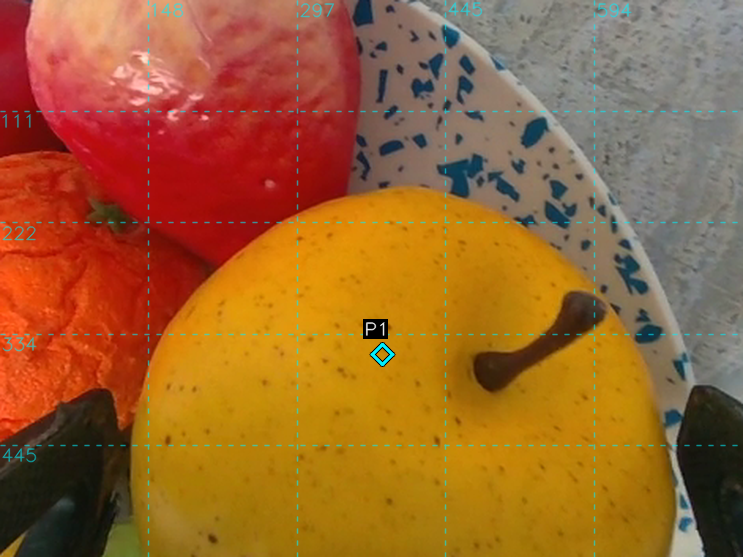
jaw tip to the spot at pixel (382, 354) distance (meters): 0.027
